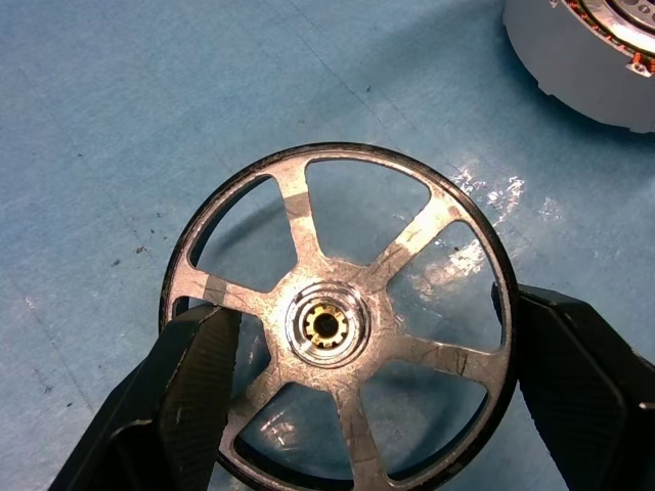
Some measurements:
How far back from the lens is the spoked rotor at (x=296, y=219)? No need to be exact. Tell me briefly.
Depth: 9 cm.
How far is pixel (x=579, y=21) from where the picture was taken? No need to be exact. Tell me briefly.
I'd estimate 12 cm.
Pixel (x=551, y=305) or pixel (x=133, y=289), farther from camera? Tell me briefly.
The farther one is pixel (x=133, y=289).
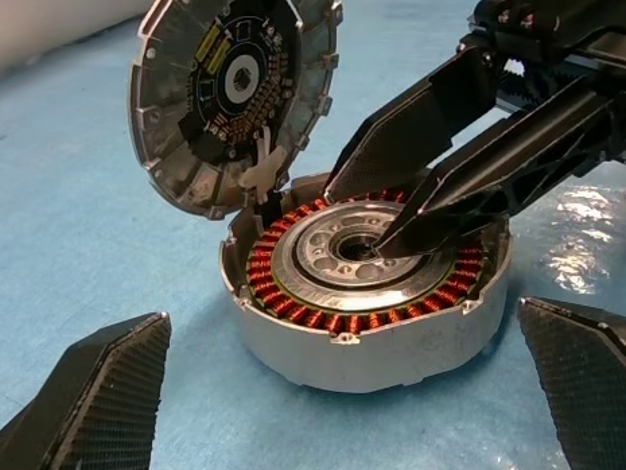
How far back from the lens is the motor housing at (x=365, y=286)? No need to be exact. Tell me briefly.
Depth: 16 cm.
How far is the lid at (x=233, y=66) from where the picture was taken? No need to be exact. Tell me briefly.
I'd estimate 17 cm.
Pixel (x=420, y=446) or pixel (x=98, y=318), farther from camera? Tell me briefly.
The farther one is pixel (x=98, y=318).
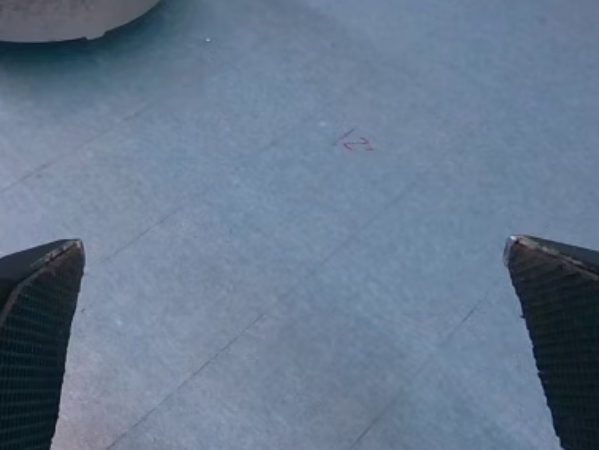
How far back from the lens is pixel (x=35, y=368)? No need to be exact. Tell me briefly.
Depth: 8 cm.
How far is pixel (x=62, y=338) from where the picture was taken? No need to be exact. Tell me briefly.
I'd estimate 9 cm.
Pixel (x=576, y=18) or pixel (x=86, y=183), farther from camera? Tell me briefly.
The farther one is pixel (x=576, y=18).
